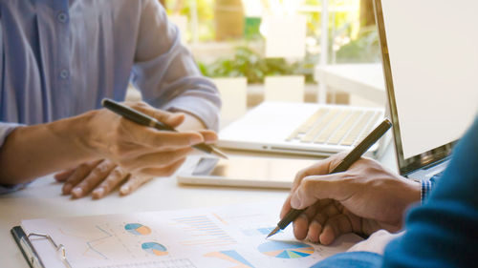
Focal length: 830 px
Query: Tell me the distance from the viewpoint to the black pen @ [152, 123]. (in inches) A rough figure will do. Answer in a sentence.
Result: By my estimate, the black pen @ [152, 123] is 37 inches from the camera.
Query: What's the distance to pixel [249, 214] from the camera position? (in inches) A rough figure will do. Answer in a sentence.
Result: Relative to the camera, pixel [249, 214] sits at a depth of 35 inches.
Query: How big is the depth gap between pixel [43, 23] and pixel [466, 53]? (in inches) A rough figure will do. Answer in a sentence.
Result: The camera's distance to pixel [43, 23] is greater than its distance to pixel [466, 53] by 9 inches.
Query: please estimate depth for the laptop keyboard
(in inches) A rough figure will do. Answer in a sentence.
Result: The camera sees the laptop keyboard at a depth of 49 inches.
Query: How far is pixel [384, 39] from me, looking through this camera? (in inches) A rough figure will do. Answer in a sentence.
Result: Pixel [384, 39] sits 32 inches from the camera.
